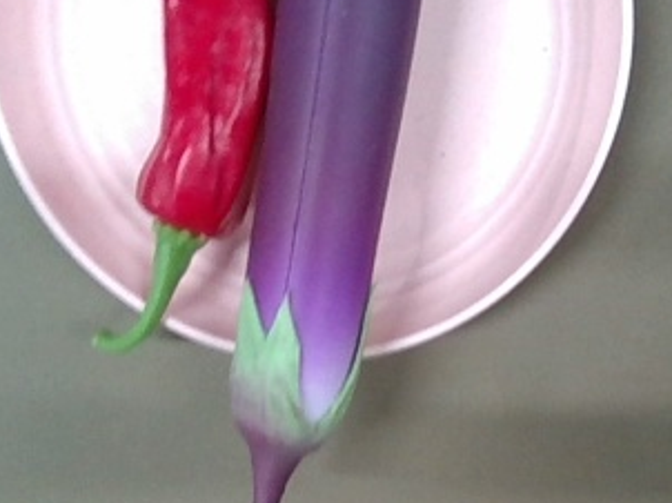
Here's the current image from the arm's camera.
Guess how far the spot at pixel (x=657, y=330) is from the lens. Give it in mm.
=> It's about 280 millimetres away.
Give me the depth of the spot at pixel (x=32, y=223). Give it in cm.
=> The camera is 32.2 centimetres from the spot at pixel (x=32, y=223).
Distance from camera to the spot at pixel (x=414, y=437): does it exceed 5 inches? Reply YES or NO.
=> YES
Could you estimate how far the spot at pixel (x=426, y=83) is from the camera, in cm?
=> About 28.1 centimetres from the camera.
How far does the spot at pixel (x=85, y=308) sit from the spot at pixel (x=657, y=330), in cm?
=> 20.2 centimetres or so.
